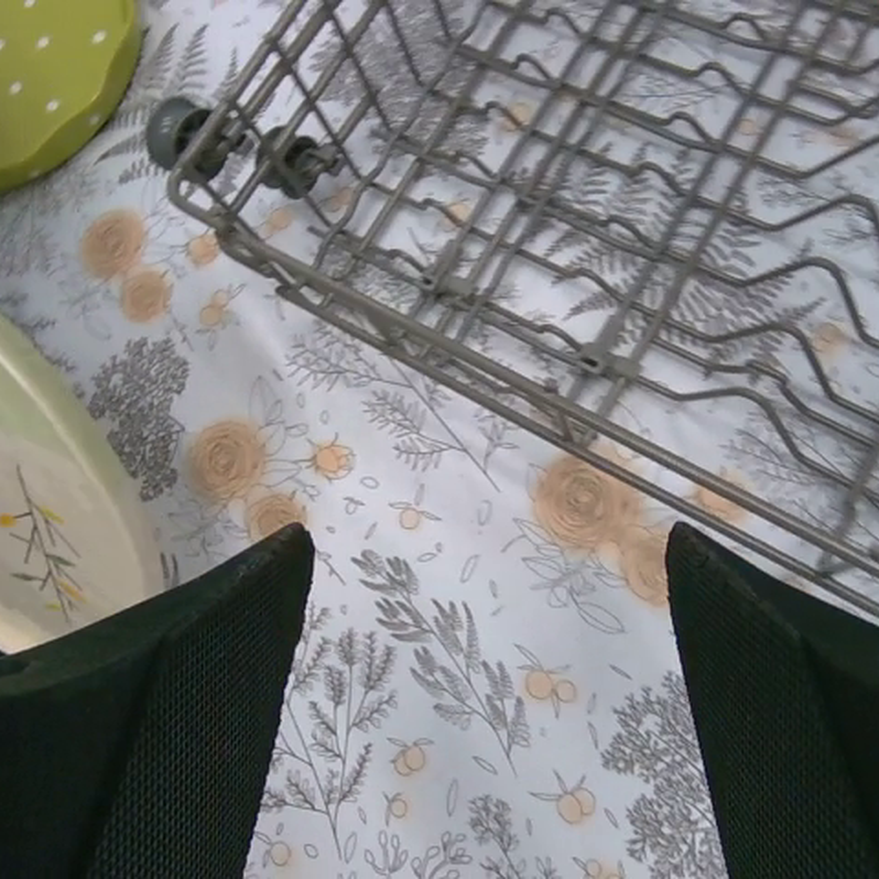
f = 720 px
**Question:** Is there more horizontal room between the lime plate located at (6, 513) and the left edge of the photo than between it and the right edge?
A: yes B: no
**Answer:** B

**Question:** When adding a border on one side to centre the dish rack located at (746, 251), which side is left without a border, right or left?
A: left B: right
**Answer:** A

